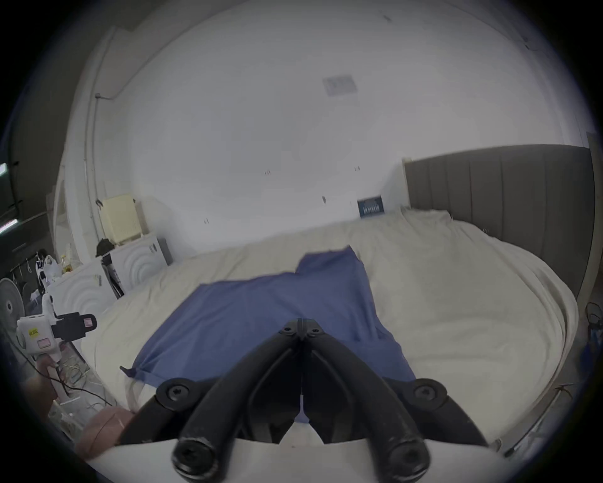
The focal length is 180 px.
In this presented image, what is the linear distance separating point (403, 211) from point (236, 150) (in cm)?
121.4

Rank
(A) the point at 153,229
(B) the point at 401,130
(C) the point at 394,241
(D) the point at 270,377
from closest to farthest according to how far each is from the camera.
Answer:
1. (D) the point at 270,377
2. (C) the point at 394,241
3. (B) the point at 401,130
4. (A) the point at 153,229

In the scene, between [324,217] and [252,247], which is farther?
[324,217]

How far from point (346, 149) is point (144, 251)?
1.842 meters

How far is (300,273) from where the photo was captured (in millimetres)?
581

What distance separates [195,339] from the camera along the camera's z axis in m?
0.367

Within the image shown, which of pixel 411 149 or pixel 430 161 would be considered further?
pixel 411 149

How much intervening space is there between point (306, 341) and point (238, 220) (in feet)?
4.460

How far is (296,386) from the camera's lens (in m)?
0.080

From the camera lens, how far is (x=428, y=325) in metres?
0.254

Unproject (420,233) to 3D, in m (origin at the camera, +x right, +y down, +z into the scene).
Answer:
(0.453, -0.030, 0.584)

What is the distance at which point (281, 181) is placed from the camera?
47.54 inches

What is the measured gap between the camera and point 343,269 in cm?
52.1

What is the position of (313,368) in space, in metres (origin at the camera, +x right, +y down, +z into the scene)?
(0.006, 0.064, 0.075)

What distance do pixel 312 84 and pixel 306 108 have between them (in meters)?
0.210

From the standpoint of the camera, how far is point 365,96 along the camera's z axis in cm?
93.4

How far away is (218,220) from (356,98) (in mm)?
1408

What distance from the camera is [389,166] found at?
1.077 metres

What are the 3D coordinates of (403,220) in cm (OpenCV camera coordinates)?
(50.0, -10.2, 78.1)

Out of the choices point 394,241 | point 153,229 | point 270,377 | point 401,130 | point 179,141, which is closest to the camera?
point 270,377

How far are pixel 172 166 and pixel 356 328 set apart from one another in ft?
5.918

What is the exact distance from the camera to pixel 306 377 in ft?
0.271

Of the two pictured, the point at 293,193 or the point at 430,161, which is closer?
the point at 430,161
